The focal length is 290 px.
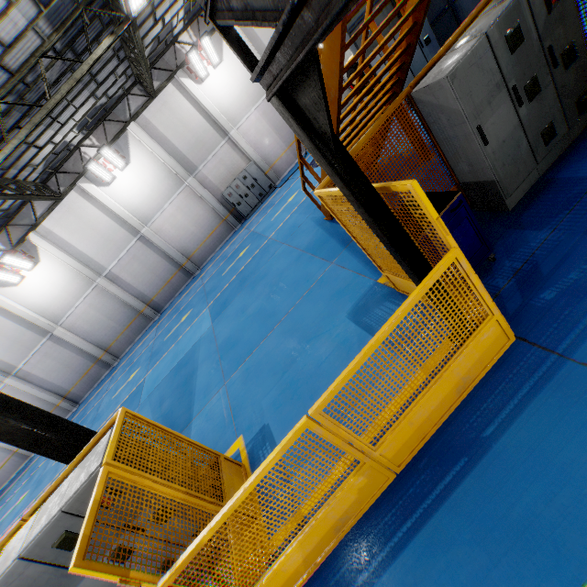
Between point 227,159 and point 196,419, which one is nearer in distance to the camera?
point 196,419

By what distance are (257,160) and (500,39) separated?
16775mm

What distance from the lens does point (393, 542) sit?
286cm

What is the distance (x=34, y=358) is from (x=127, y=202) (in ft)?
36.3

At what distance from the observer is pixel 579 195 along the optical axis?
3797 mm

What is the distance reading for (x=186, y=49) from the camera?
16.2m

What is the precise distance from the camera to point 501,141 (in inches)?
157

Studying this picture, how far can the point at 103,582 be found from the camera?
3818 mm

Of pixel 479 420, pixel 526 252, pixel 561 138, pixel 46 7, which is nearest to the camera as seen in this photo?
pixel 479 420

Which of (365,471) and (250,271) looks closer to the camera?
(365,471)

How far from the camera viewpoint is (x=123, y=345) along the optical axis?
19312 mm

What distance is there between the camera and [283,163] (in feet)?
64.0

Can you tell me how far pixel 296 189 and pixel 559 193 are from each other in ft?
39.7

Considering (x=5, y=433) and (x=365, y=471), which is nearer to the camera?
(x=365, y=471)

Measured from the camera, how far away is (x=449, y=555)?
2.53 meters

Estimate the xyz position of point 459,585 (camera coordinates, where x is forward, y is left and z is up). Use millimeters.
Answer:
(2371, -1345, -2360)

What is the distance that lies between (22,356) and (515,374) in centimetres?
2373

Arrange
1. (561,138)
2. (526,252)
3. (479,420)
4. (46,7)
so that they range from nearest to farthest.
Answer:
(479,420) → (526,252) → (561,138) → (46,7)

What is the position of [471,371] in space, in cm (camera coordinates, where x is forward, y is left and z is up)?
(318, -193, -84)

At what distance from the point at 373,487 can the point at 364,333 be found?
2.31m

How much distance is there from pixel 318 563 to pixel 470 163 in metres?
5.42

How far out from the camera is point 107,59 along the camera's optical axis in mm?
12281

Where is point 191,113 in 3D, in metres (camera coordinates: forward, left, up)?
(17.02, 5.93, 10.45)
